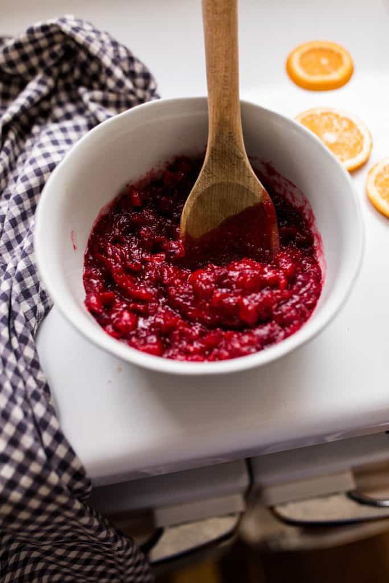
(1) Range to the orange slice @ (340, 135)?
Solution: Approximately 71.5 cm.
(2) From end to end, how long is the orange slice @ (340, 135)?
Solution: Approximately 6.7 cm.
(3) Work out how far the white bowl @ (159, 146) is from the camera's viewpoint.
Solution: Approximately 65.6 cm.
